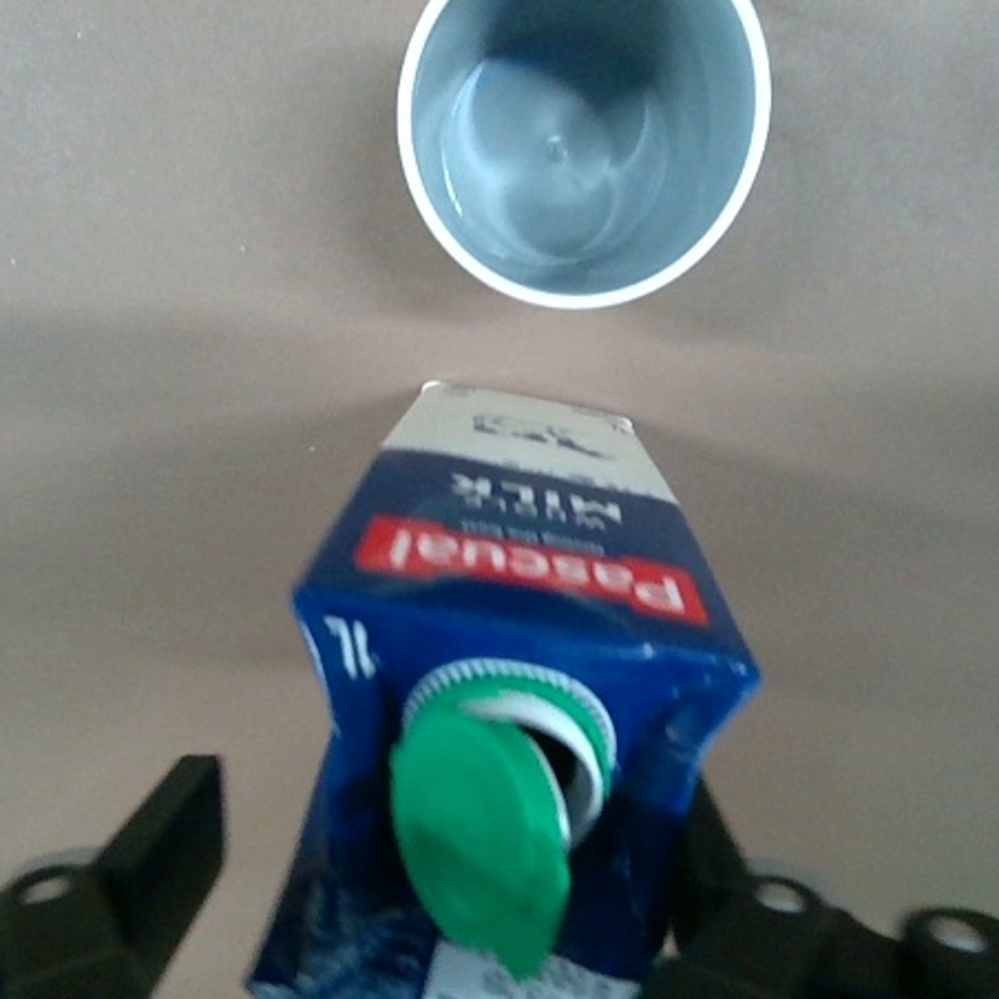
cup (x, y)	(577,122)
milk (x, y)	(507,708)
